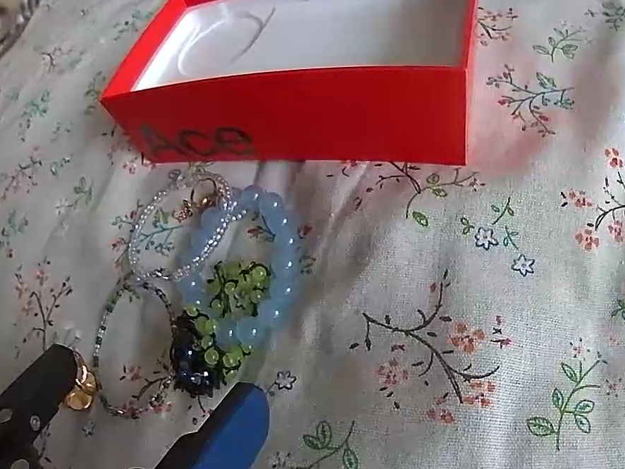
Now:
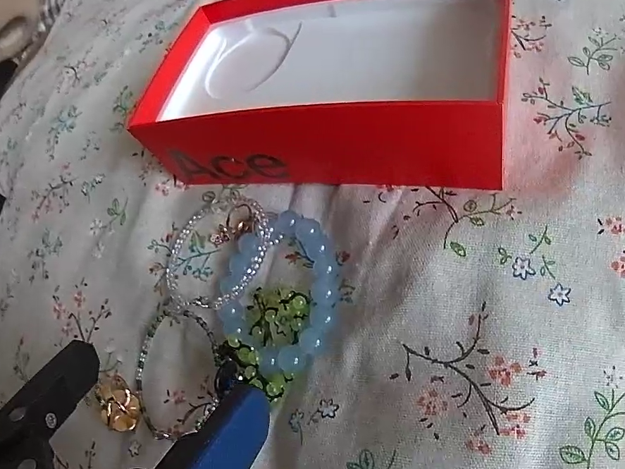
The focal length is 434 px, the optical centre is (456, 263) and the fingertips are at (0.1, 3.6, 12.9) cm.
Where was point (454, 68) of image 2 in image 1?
[421, 45]
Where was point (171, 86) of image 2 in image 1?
[145, 62]
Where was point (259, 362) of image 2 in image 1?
[216, 332]
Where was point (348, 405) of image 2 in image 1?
[306, 377]
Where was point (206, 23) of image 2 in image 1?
[182, 5]
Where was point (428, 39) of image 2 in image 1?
[396, 21]
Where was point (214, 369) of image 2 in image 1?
[170, 340]
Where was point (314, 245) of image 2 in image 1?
[276, 218]
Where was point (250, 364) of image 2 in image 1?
[207, 333]
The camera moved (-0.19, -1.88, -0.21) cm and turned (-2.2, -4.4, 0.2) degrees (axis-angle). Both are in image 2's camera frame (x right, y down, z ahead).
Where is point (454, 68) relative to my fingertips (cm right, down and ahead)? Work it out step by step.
In image 1: (421, 45)
Lens distortion: too large to triangulate
Depth ≈ 17.0 cm
Right of the camera ≈ -0.1 cm
Down from the camera ≈ -8.2 cm
Offset = (right, down, depth) - fingertips = (-0.1, -8.2, 17.0) - (0.1, 3.6, 12.9) = (-0.2, -11.8, 4.1) cm
Would the fingertips close on that exact spot? no
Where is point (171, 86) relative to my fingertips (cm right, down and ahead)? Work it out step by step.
In image 1: (145, 62)
Lens distortion: too large to triangulate
Depth ≈ 17.7 cm
Right of the camera ≈ -14.8 cm
Down from the camera ≈ -9.2 cm
Offset = (right, down, depth) - fingertips = (-14.8, -9.2, 17.7) - (0.1, 3.6, 12.9) = (-14.9, -12.8, 4.8) cm
Would the fingertips close on that exact spot? no
